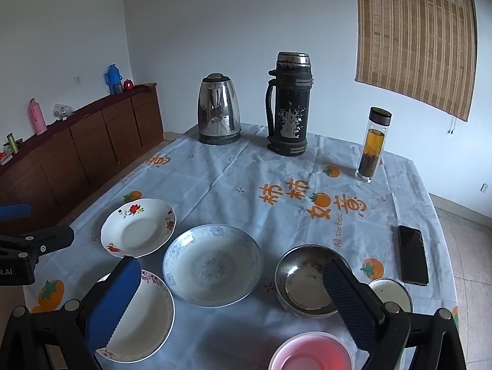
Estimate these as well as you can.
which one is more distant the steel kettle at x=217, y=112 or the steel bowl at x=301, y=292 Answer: The steel kettle.
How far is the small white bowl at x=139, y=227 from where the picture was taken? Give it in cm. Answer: 47.5 cm.
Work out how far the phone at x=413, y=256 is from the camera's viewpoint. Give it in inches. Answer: 13.8 in.
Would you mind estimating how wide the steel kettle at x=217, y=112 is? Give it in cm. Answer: 14.6 cm.
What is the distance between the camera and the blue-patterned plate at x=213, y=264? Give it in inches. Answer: 15.5 in.
